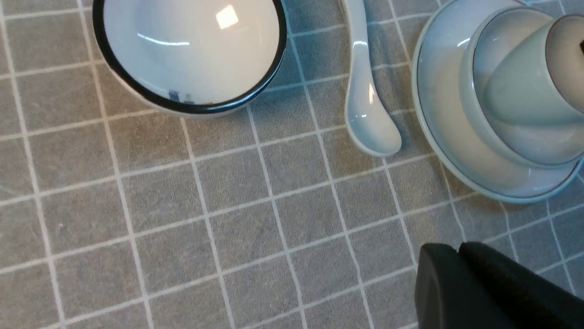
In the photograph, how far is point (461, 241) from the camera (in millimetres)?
339

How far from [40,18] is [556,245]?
0.45 m

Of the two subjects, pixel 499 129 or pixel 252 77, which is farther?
pixel 499 129

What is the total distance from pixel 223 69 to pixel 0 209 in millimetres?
163

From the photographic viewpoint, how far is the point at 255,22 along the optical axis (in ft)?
0.90

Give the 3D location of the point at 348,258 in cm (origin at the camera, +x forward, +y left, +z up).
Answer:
(31.1, -4.2, -6.7)

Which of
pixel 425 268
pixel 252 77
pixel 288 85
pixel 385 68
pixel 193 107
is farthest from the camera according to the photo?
pixel 385 68

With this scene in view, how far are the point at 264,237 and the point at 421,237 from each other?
0.13 m

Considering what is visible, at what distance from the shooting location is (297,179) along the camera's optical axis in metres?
0.31

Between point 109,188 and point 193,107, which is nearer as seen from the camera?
point 193,107

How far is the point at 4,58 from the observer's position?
0.27 meters

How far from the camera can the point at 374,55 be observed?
347mm

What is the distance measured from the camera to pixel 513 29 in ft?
1.10

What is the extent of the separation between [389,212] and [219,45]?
0.18 m

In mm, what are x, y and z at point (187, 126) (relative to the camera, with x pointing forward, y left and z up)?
(293, 75, 30)

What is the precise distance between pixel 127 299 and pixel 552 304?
247mm

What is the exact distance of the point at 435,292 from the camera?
100 millimetres

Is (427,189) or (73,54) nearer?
(73,54)

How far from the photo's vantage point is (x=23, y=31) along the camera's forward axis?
27.4 centimetres

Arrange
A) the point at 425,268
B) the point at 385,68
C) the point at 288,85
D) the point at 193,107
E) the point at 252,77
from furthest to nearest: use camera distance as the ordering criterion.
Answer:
1. the point at 385,68
2. the point at 288,85
3. the point at 252,77
4. the point at 193,107
5. the point at 425,268

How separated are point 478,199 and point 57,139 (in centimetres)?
32.5

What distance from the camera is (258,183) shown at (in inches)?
11.86

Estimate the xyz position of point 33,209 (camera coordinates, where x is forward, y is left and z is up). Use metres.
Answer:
(0.257, 0.162, -0.025)
